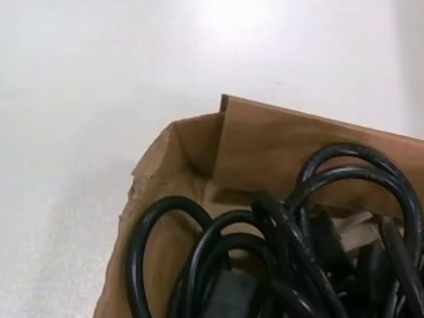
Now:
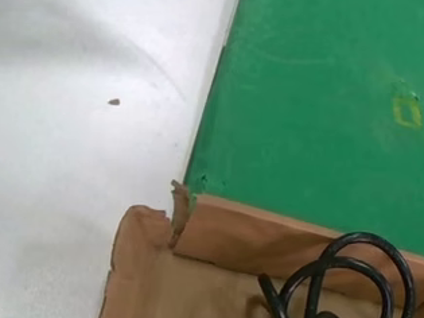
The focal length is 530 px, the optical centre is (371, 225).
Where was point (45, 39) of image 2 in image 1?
out of view
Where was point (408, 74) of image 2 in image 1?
out of view
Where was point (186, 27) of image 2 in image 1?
out of view
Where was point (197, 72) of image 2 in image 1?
out of view
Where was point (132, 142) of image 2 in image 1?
out of view
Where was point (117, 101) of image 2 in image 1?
out of view
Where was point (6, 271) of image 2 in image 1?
out of view
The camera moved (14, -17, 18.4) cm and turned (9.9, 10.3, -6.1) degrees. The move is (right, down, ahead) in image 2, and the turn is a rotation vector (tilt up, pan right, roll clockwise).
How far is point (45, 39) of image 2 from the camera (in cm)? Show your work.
Same point in image 1: out of view, so can't triangulate
Estimated depth ≈ 35.1 cm
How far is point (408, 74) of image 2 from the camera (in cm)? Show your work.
Same point in image 1: out of view, so can't triangulate
Estimated depth ≈ 54.1 cm
